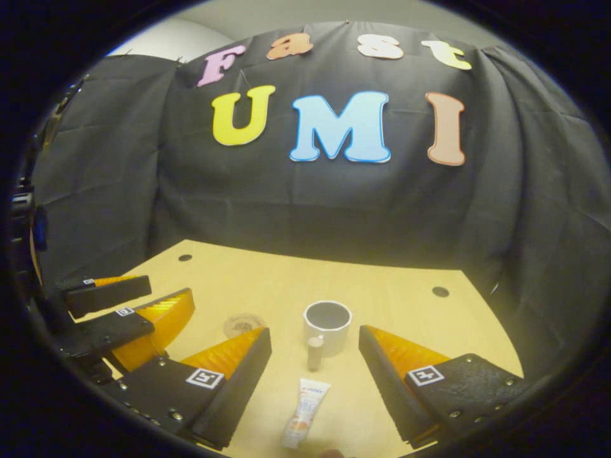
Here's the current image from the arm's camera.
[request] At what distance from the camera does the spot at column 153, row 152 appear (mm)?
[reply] Approximately 831 mm.
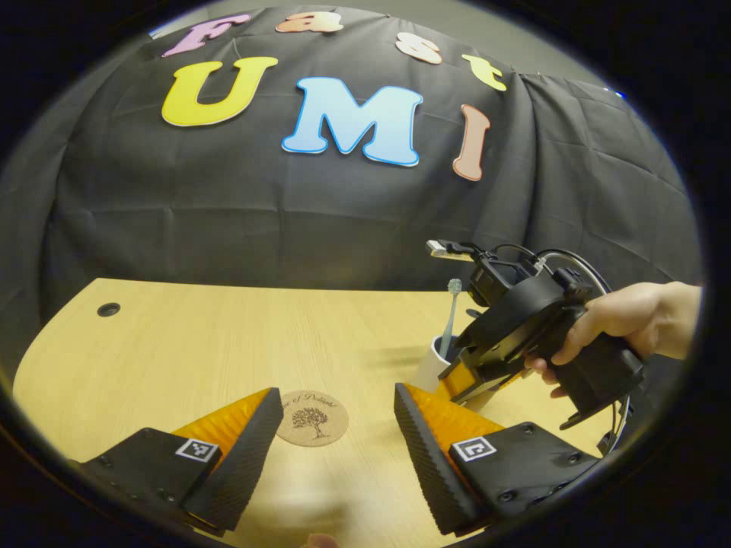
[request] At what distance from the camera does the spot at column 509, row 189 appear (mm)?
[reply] Approximately 903 mm.
